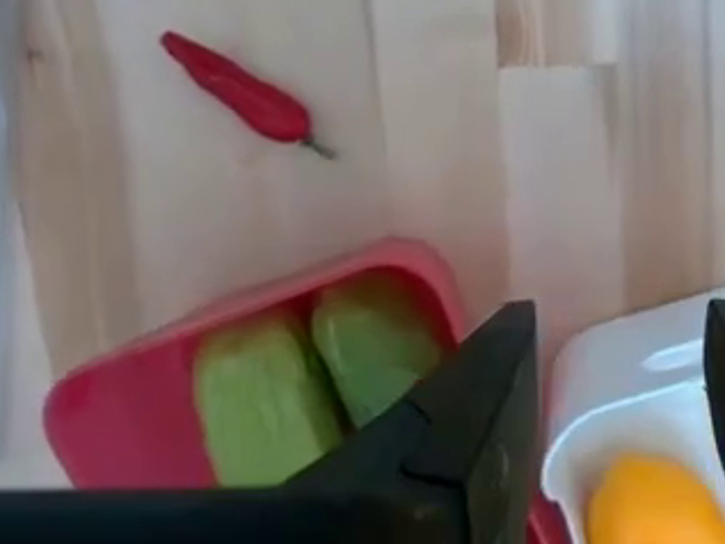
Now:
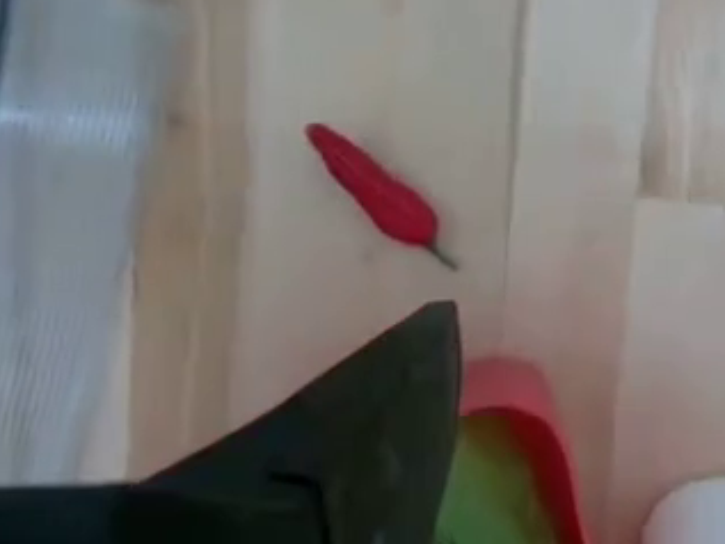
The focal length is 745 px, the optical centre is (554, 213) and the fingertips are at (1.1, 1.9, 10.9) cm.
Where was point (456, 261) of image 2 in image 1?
[333, 151]
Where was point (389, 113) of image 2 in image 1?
[245, 20]
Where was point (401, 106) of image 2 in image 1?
[255, 11]
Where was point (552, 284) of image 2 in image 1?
[431, 161]
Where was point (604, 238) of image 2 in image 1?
[474, 111]
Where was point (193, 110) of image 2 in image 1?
[48, 41]
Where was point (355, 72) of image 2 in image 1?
out of view
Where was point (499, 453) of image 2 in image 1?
[397, 317]
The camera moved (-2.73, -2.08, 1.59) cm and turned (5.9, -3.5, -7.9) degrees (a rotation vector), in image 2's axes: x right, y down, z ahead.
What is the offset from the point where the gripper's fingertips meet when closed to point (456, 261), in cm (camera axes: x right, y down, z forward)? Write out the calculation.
In image 1: (333, 151)
Lens distortion: small
With the camera's turn undone = (333, 151) rotated by (-5.9, 3.5, 7.9) degrees = (388, 202)
Parallax in x = 388 - 456 = -68 px
Pixels from centre = 388 - 554 = -166 px
Depth = (focal length * move right - pixels from centre * move ahead) / parallax = (745 * (-2.73) - (-166) * 1.59) / (-68) = (-2033.85 - (-263.94)) / (-68) = -1769.91 / (-68) = 26.0 cm
Right of the camera = (x - centre x) * depth / focal length = (456 - 554) * 26.0 / 745 = -3.4 cm
Down from the camera = (y - centre y) * depth / focal length = (261 - 213) * 26.0 / 745 = 1.7 cm
Offset = (right, down, depth) - fingertips = (-3.4, 1.7, 26.0) - (1.1, 1.9, 10.9) = (-4.5, -0.2, 15.1) cm
Between the fingers? no
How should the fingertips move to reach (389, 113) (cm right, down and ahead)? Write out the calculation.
In image 1: (245, 20)
Lens distortion: small
With the camera's turn undone = (245, 20) rotated by (-5.9, 3.5, 7.9) degrees = (326, 68)
Parallax in x = 326 - 389 = -63 px
Pixels from centre = 326 - 554 = -228 px
Depth = (focal length * move right - pixels from centre * move ahead) / parallax = (745 * (-2.73) - (-228) * 1.59) / (-63) = (-2033.85 - (-362.52)) / (-63) = -1671.33 / (-63) = 26.5 cm
Right of the camera = (x - centre x) * depth / focal length = (389 - 554) * 26.5 / 745 = -5.9 cm
Down from the camera = (y - centre y) * depth / focal length = (113 - 213) * 26.5 / 745 = -3.6 cm
Offset = (right, down, depth) - fingertips = (-5.9, -3.6, 26.5) - (1.1, 1.9, 10.9) = (-7.0, -5.5, 15.6) cm
Between the fingers? no
